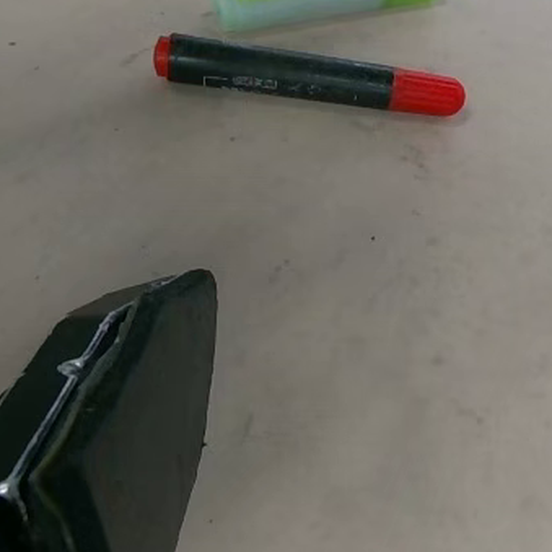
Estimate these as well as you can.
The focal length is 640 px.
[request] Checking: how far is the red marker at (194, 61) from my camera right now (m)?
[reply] Its depth is about 0.227 m.
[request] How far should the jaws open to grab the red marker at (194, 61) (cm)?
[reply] Just about 1.5 cm.
